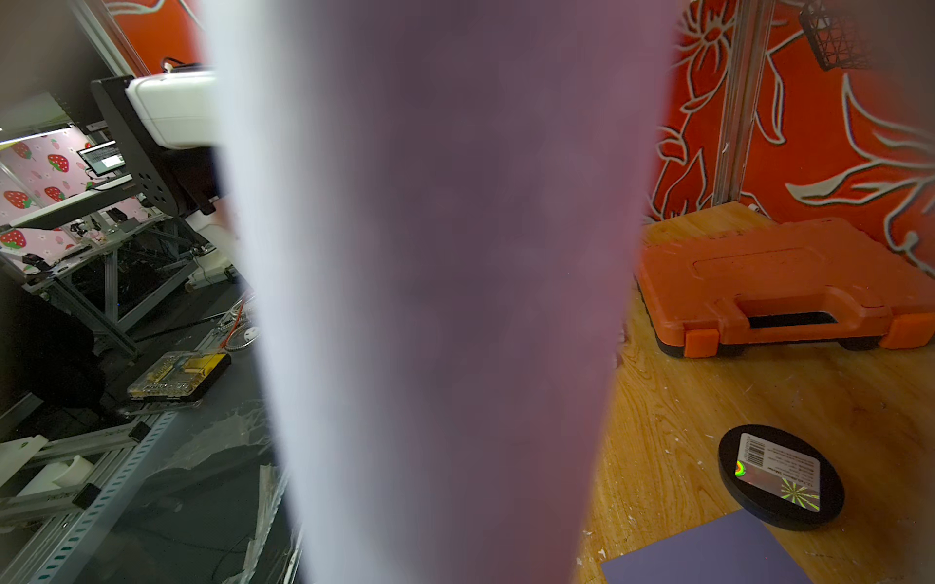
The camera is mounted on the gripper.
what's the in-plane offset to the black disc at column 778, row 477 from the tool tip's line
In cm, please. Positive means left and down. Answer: [-28.8, +18.8]
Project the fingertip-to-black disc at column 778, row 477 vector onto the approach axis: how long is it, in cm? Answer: 13.1
